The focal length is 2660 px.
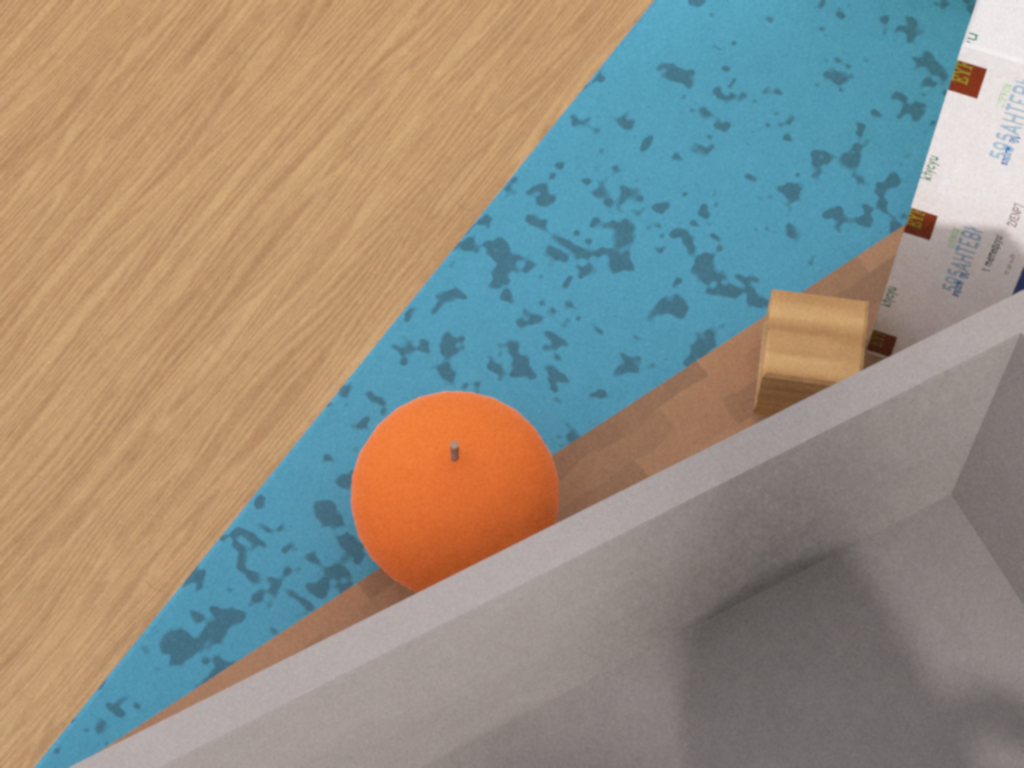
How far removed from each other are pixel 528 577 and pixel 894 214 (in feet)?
0.80

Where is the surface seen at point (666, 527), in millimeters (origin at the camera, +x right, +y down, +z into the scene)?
(41, 38, 714)

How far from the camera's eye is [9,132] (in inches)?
76.26

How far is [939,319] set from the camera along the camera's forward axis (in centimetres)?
81.7

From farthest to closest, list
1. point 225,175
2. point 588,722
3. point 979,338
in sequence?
1. point 225,175
2. point 588,722
3. point 979,338

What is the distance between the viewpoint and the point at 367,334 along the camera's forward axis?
73.74 inches

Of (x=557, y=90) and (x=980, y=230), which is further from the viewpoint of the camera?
(x=557, y=90)

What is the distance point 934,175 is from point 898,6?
18.1 centimetres

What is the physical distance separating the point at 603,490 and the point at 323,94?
115.9cm

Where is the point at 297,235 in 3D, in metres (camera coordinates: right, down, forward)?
(-0.154, -0.106, 1.905)

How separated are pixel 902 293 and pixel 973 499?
6.7 cm

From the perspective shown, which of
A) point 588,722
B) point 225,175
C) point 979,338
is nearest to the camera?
point 979,338

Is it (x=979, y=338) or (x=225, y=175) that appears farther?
(x=225, y=175)

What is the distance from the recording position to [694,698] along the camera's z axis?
803 mm

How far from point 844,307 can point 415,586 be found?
0.16 metres

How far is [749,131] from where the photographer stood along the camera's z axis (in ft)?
2.92

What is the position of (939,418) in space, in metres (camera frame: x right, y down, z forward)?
(0.121, 0.010, 0.755)

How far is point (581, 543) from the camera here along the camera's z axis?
27.46 inches

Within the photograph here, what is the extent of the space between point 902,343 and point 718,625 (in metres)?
0.11

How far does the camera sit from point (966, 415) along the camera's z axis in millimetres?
766

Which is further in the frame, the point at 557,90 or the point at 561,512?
the point at 557,90

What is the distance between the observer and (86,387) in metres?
1.85

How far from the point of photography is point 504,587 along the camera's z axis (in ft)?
2.27
